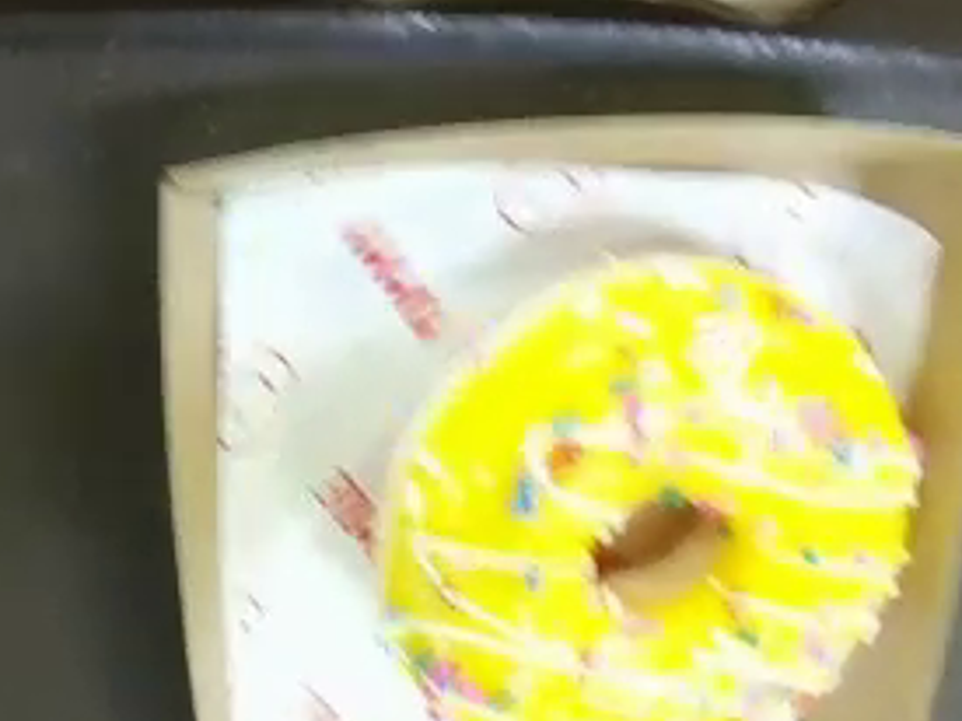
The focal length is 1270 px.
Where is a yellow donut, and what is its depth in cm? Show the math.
Position in the image: (652, 502)
Endpoints: (407, 657), (879, 382)
Size in the image = √((879 − 407)² + (657 − 382)²) = 546 px
Real size ≈ 9.4 cm
Depth = focal length × real size ÷ size in the image = 1270 × 9.4 ÷ 546 = 21.9 cm
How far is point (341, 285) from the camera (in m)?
0.205
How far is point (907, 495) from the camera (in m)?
0.211
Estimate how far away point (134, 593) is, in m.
0.232
